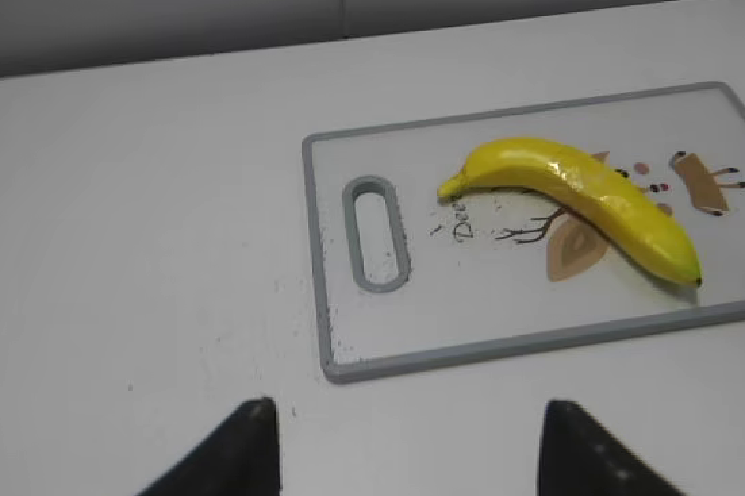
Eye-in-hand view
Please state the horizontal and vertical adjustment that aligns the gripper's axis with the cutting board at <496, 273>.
right: 6.3 cm, then down: 8.4 cm

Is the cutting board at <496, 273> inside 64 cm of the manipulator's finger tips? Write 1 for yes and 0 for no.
1

